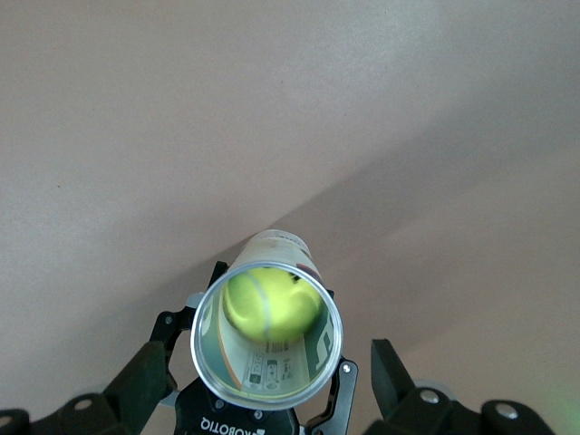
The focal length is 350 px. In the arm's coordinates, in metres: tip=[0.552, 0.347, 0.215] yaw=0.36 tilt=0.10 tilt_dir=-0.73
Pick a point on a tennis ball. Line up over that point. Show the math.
Tennis ball: at (270, 304)
Spot straight below the gripper: (269, 302)
Offset right in the image ≈ 0.001 m
Offset up in the image ≈ -0.001 m
Image right, in the arm's axes = (cos(yaw), sin(yaw)) = (cos(0.36), sin(0.36)) = (0.936, 0.352)
Image up, in the arm's axes = (-sin(yaw), cos(yaw)) = (-0.352, 0.936)
Move = offset right * image right + offset up * image up = 0.001 * (0.936, 0.352) + (-0.001) * (-0.352, 0.936) = (0.001, -0.001) m
Goal = tip + move = (0.552, 0.347) + (0.001, -0.001) = (0.553, 0.346) m
Length of the move = sqrt(0.001^2 + (-0.001)^2) = 0.001 m
Lined up to begin with (within 0.02 m)? 0.001 < 0.02, so yes
